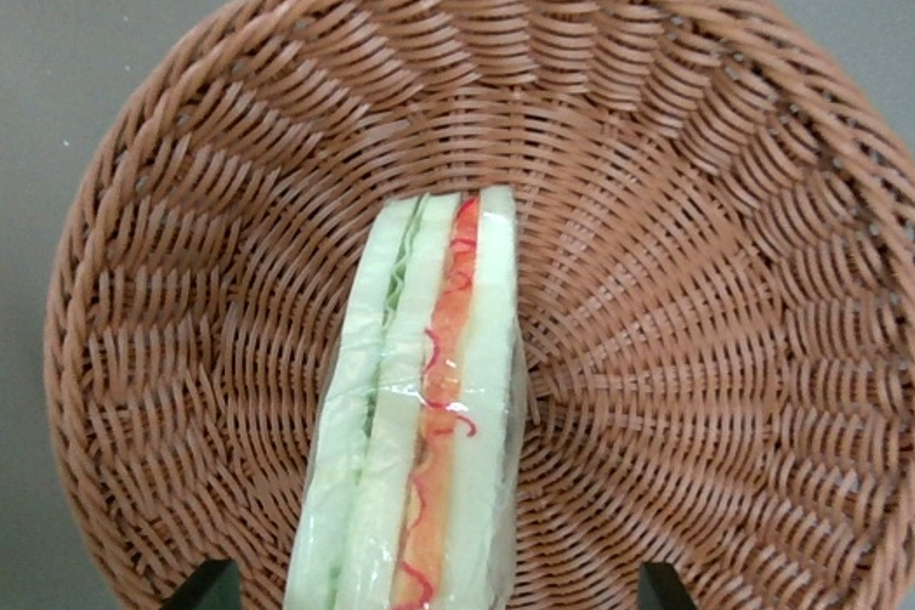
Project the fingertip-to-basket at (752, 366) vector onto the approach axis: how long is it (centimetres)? 8.7
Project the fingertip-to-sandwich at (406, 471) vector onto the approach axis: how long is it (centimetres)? 1.0
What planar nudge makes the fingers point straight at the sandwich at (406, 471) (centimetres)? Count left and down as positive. (+1.0, -2.2)
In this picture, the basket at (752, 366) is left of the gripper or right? right
